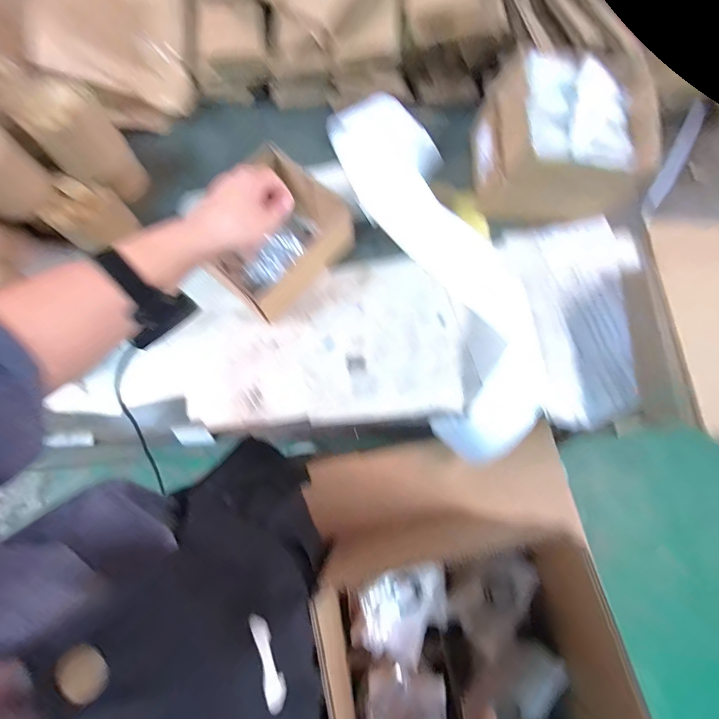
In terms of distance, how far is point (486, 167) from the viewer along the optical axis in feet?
1.799

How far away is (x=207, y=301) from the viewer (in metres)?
0.559

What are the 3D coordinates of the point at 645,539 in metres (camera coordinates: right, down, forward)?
(1.233, 0.778, 1.649)

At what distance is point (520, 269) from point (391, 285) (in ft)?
0.647

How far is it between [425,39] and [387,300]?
15.03 inches

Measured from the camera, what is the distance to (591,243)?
0.587 meters

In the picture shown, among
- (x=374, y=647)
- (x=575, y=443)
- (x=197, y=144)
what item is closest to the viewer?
(x=374, y=647)

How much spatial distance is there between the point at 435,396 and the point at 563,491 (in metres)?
0.315

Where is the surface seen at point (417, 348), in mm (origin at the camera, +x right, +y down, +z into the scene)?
(84, -16, 550)

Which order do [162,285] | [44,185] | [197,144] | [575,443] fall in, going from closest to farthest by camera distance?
1. [162,285]
2. [44,185]
3. [197,144]
4. [575,443]

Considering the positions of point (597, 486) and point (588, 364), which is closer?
point (588, 364)

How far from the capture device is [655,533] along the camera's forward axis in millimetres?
1657

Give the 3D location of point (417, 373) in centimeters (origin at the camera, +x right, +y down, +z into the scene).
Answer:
(8.2, 1.9, 54.3)

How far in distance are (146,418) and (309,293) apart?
28.3 cm

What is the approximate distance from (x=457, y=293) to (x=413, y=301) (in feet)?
0.235

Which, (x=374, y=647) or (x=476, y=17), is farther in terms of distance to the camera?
(x=476, y=17)

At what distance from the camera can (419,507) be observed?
0.669 metres

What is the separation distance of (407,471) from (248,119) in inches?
26.66

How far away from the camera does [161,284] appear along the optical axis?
0.341 meters

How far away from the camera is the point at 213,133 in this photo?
66.3 centimetres

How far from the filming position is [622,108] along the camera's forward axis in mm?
504

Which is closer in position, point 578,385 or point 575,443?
point 578,385

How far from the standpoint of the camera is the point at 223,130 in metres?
0.662
